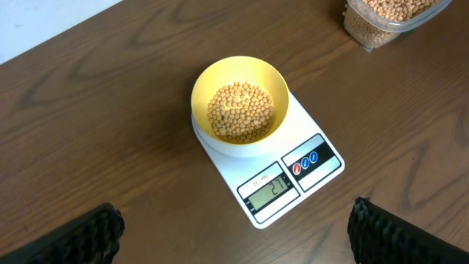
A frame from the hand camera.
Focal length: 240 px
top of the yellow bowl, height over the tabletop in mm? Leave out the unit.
82
